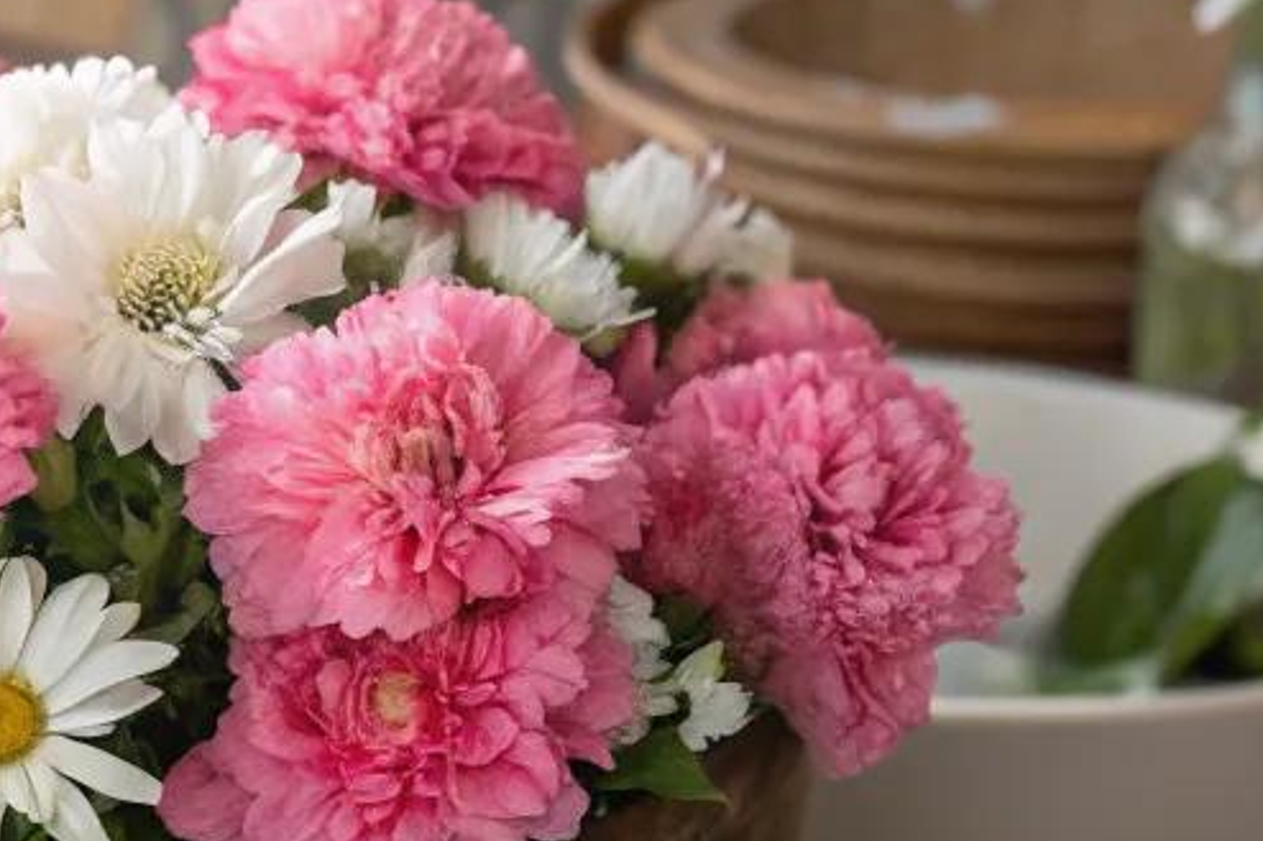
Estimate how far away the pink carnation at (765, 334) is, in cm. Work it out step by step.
Edge pixels: (631, 384), (875, 329)
Physical size ≈ 4.9 cm
Size in pixels = √((875 - 631)² + (384 - 329)²) = 250 px
Focal length ≈ 4290 px
Depth = focal length · physical size / size in pixels = 4290 · 4.9 / 250 = 84.1 cm
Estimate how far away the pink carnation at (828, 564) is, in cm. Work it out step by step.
Edge pixels: (655, 412), (926, 711)
Physical size ≈ 7.5 cm
Size in pixels = √((926 - 655)² + (711 - 412)²) = 404 px
Depth = focal length · physical size / size in pixels = 4290 · 7.5 / 404 = 79.6 cm
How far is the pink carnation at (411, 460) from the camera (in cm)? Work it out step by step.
Edge pixels: (185, 483), (640, 483)
Physical size ≈ 7.7 cm
Size in pixels = 640 - 185 = 455 px
Depth = focal length · physical size / size in pixels = 4290 · 7.7 / 455 = 72.6 cm
